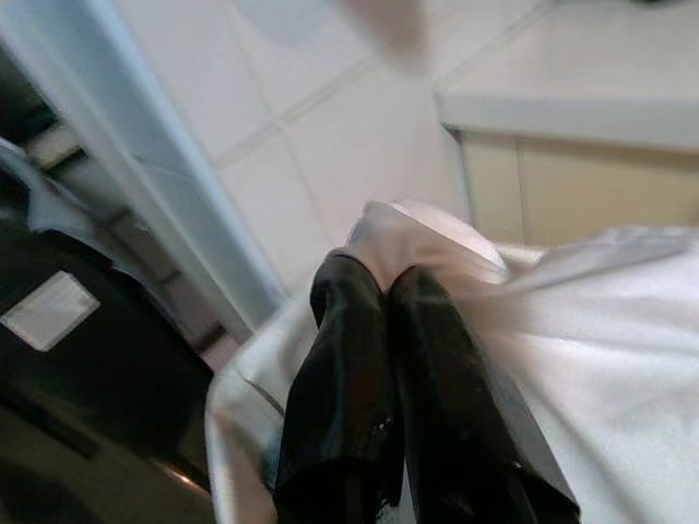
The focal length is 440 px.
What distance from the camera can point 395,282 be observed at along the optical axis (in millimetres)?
92

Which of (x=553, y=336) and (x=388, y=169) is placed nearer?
(x=553, y=336)

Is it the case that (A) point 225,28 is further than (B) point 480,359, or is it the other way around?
(A) point 225,28

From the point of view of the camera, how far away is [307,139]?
31.5cm

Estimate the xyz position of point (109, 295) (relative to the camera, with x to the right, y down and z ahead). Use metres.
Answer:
(-0.244, 0.039, 0.449)

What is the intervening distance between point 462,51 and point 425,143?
0.09m

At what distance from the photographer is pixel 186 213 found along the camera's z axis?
1.109ft

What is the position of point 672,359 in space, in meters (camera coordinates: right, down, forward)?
(0.065, 0.021, 0.089)

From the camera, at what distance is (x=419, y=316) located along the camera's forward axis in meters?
0.07

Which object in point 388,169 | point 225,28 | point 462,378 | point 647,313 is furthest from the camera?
point 388,169

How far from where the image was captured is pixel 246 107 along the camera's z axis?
0.915ft

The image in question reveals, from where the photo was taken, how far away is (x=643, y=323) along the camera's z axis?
0.09 m

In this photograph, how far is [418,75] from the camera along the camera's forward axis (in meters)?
0.36

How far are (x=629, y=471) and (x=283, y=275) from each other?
0.28 meters

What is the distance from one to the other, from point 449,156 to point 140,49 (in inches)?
10.94

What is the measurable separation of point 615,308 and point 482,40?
14.80 inches

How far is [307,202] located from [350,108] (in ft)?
0.25

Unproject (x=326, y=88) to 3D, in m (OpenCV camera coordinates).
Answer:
(-0.017, -0.118, 0.311)

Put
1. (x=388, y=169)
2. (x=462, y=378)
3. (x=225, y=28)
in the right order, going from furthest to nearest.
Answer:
(x=388, y=169), (x=225, y=28), (x=462, y=378)

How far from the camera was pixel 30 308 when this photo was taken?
0.40 m

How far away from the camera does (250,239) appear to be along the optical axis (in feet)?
1.02

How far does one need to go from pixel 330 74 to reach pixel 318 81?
0.037 feet

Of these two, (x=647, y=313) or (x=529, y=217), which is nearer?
(x=647, y=313)
